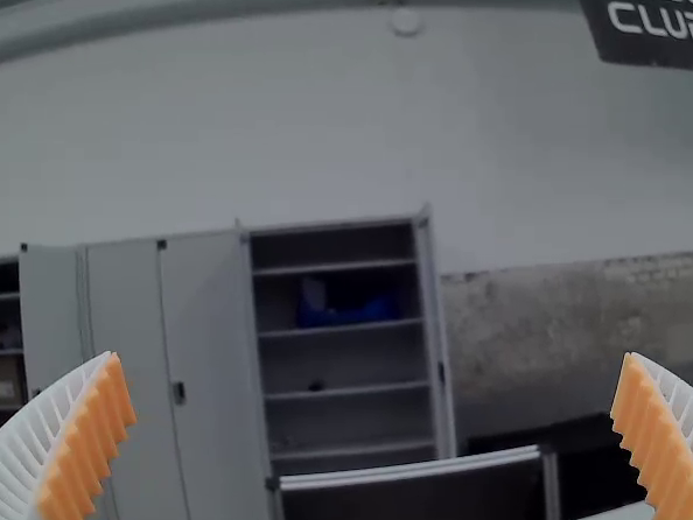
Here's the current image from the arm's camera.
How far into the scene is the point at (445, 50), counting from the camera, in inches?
166.9 in.

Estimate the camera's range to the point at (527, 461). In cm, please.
164.3 cm.

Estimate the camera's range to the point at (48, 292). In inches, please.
125.8 in.

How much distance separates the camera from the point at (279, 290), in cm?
386.5 cm.

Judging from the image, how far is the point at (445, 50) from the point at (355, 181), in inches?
46.2 in.

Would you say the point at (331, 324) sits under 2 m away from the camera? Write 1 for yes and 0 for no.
0

